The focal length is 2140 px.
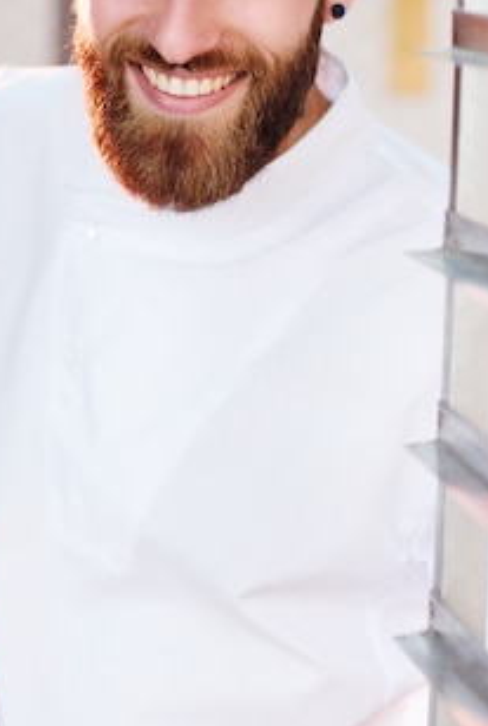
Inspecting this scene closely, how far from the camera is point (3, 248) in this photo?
6.02ft

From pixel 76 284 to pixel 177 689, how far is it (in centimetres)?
34

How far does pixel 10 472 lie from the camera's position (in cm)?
173

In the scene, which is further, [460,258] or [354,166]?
[354,166]

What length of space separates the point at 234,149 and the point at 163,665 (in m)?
0.39

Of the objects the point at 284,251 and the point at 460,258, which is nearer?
the point at 460,258

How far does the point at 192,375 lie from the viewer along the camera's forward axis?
5.35 ft

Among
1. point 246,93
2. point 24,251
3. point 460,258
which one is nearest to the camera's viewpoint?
point 460,258

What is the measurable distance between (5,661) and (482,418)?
897mm

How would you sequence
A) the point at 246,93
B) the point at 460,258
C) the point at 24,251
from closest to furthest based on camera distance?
the point at 460,258, the point at 246,93, the point at 24,251

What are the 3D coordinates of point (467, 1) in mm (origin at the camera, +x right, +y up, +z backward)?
(89, 143, -855)

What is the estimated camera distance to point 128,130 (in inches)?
61.2

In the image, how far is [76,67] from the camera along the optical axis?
1.84 meters

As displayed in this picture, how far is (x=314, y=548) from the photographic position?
1588mm

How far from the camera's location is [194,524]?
1.60m

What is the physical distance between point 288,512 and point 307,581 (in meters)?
0.05

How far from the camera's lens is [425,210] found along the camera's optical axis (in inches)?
65.3

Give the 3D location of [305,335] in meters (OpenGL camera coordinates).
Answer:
(0.05, 0.02, -1.61)

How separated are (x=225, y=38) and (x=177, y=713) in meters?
0.50

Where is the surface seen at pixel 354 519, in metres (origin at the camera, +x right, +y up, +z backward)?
(0.08, -0.12, -1.58)

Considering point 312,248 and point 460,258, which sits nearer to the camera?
point 460,258

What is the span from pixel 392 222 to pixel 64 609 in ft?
1.28

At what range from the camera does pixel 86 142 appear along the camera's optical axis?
183 cm
